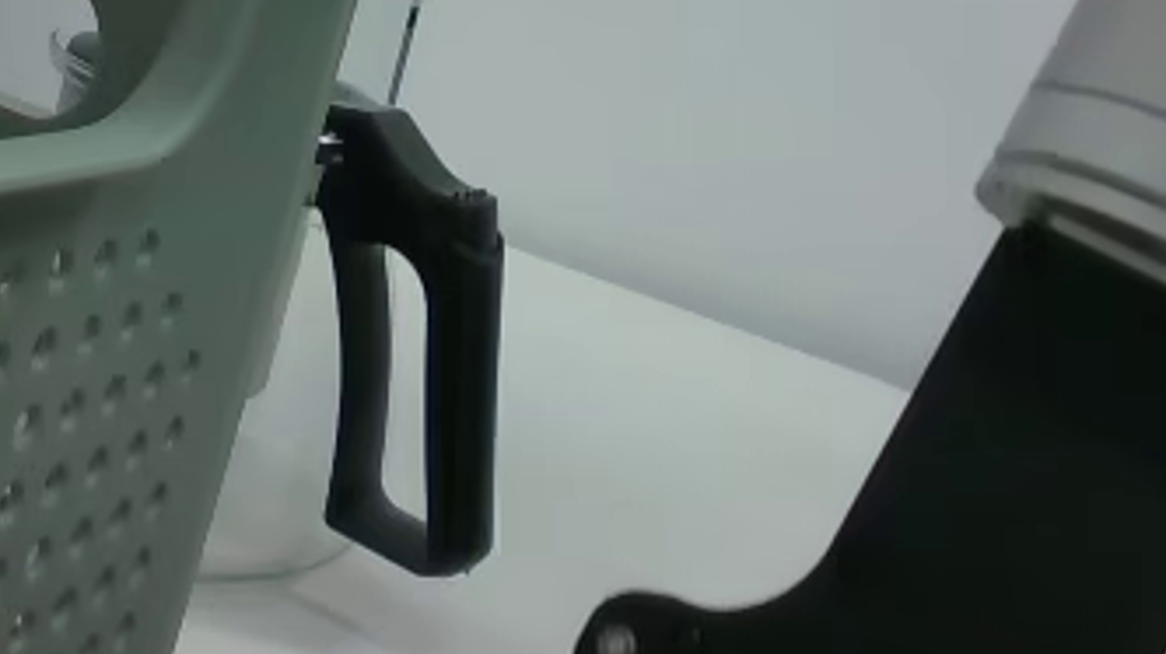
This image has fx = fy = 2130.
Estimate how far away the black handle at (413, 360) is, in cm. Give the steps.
Physical span ≈ 10.7 cm
Edge pixels: (405, 115), (421, 576)
Span in the image = √((421 − 405)² + (576 − 115)²) = 461 px
Distance = focal length × physical span ÷ span in the image = 2130 × 10.7 ÷ 461 = 49.4 cm
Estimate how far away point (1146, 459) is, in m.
0.281
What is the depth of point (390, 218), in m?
0.490
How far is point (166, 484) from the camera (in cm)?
29.9
